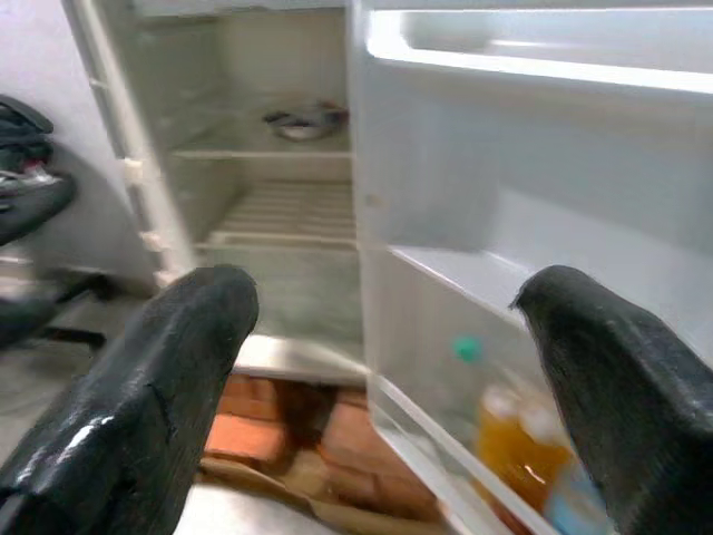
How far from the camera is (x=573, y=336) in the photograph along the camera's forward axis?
8.0 cm

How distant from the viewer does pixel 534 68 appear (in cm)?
29.1

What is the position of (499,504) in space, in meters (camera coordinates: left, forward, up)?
(-0.172, 0.548, -0.295)

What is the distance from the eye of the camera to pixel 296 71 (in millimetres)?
873

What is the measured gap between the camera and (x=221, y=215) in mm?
895

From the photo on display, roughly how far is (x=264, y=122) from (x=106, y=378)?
2.785 feet

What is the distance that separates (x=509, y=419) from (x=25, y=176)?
1166 mm

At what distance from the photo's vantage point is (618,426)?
6.9cm

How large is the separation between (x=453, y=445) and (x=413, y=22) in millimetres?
476

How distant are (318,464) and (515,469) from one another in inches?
21.59

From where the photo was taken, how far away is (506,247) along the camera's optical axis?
1.494 feet

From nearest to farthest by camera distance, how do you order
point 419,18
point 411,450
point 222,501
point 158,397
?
point 158,397 < point 419,18 < point 411,450 < point 222,501

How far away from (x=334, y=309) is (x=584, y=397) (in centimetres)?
80.2

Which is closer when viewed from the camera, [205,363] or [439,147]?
[205,363]

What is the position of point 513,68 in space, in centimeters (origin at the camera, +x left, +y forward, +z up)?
(-10.3, 30.0, 13.1)

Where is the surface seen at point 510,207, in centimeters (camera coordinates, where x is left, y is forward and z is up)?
(-14.6, 43.2, 5.3)

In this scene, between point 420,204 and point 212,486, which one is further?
point 212,486

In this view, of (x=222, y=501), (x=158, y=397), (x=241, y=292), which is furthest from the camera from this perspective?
(x=222, y=501)

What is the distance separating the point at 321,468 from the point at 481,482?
0.492 m

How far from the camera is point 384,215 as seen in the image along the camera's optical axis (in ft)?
1.604

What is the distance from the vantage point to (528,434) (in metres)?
0.483

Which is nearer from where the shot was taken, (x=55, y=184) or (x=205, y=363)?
(x=205, y=363)

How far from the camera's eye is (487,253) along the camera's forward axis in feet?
1.555
